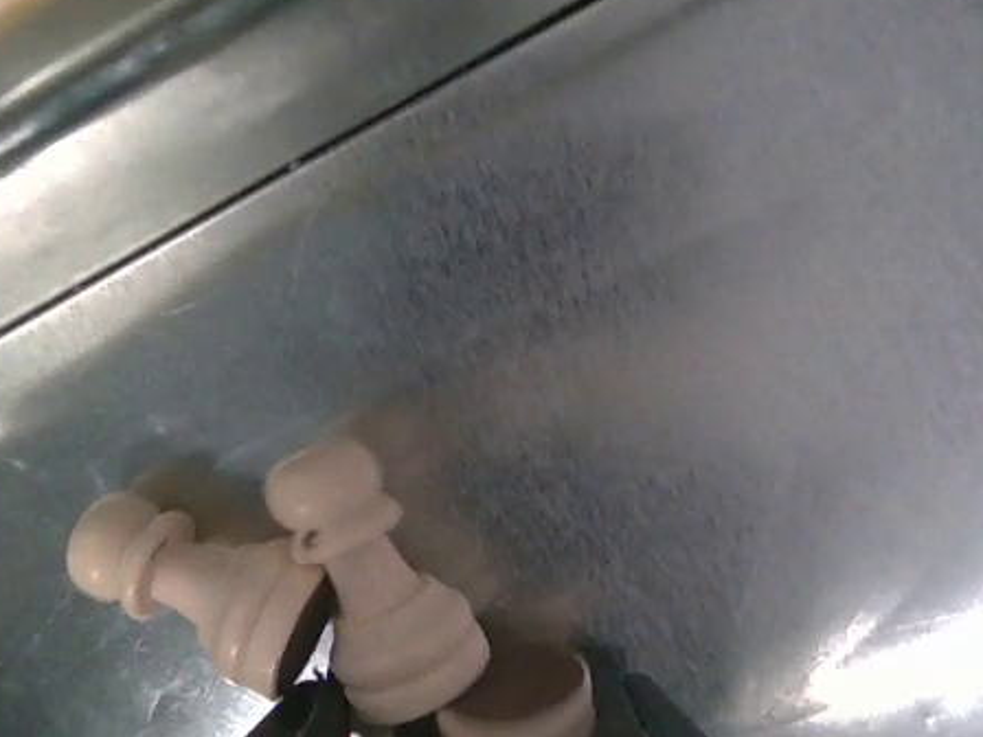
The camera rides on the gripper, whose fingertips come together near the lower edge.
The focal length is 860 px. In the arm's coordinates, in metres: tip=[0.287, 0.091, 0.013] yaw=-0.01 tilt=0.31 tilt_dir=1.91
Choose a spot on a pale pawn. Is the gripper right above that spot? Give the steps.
Pale pawn: at (255, 608)
Going straight down, the gripper lands at: (474, 724)
Gap right in the picture ≈ -0.021 m
Gap up in the picture ≈ 0.016 m
Picture right, in the arm's axes = (cos(yaw), sin(yaw)) = (cos(-0.01), sin(-0.01)) = (1.000, -0.010)
Picture up, in the arm's axes = (-sin(yaw), cos(yaw)) = (0.010, 1.000)
Move = gap right · picture right + gap up · picture up = -0.021 · (1.000, -0.010) + 0.016 · (0.010, 1.000) = (-0.021, 0.016) m
Goal = tip + move = (0.287, 0.091) + (-0.021, 0.016) = (0.266, 0.107) m
Length of the move = √((-0.021)² + 0.016²) = 0.026 m
Lined up (within 0.02 m)? 0.026 ≥ 0.02, so no
